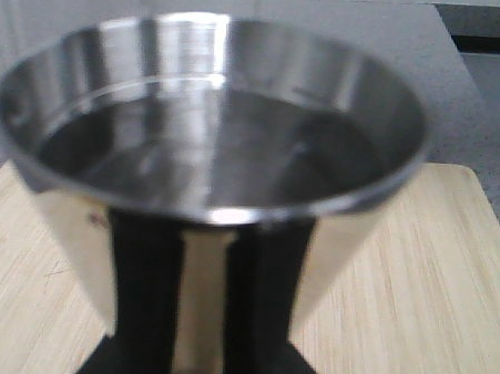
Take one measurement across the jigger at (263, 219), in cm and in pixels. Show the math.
Real span ≈ 4.7 cm
Opposite edges: (84, 289), (424, 157)
Span in the image = √((424 − 84)² + (289 − 157)²) = 365 px
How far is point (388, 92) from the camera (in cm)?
8.2
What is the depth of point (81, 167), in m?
0.088
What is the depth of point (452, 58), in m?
0.537
